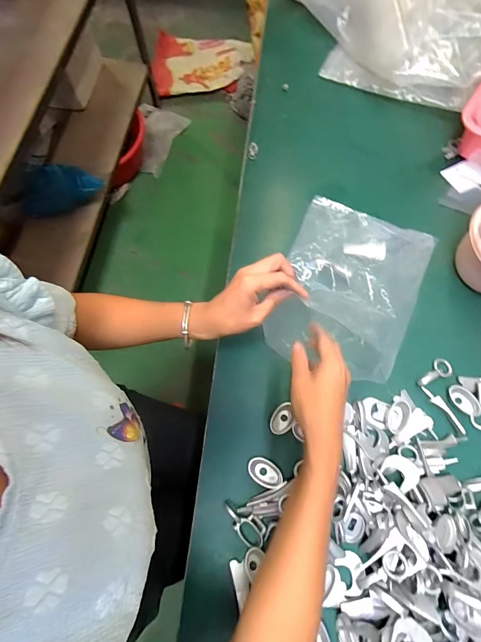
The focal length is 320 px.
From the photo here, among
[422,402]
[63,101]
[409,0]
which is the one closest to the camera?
[422,402]

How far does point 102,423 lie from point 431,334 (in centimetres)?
46.0

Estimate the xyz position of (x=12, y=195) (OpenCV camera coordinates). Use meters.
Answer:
(-0.798, -0.440, 1.137)

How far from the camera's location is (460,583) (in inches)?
14.17

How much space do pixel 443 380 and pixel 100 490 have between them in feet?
1.50

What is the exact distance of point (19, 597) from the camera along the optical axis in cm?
18.3

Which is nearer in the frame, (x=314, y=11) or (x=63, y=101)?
(x=314, y=11)

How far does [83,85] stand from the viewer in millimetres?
1222

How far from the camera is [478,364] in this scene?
1.577ft

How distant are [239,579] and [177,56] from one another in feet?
6.98

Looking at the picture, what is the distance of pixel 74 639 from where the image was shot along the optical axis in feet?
0.67

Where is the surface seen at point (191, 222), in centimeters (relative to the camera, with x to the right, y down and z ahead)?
(-21.1, -42.2, 138.6)

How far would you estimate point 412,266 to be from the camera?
480 mm

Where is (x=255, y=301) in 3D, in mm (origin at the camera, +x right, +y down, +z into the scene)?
(17, -22, 367)

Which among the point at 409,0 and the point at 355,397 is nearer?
the point at 355,397

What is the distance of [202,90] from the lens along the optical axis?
5.245 ft

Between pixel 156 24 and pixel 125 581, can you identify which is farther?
pixel 156 24

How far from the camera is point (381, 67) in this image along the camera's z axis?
628 mm

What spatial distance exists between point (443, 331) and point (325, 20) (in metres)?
0.73

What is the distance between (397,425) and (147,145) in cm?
159.3

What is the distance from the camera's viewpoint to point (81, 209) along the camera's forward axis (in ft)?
3.81

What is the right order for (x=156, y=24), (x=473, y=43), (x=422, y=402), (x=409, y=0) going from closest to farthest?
(x=422, y=402)
(x=473, y=43)
(x=409, y=0)
(x=156, y=24)

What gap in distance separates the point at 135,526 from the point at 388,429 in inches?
13.31
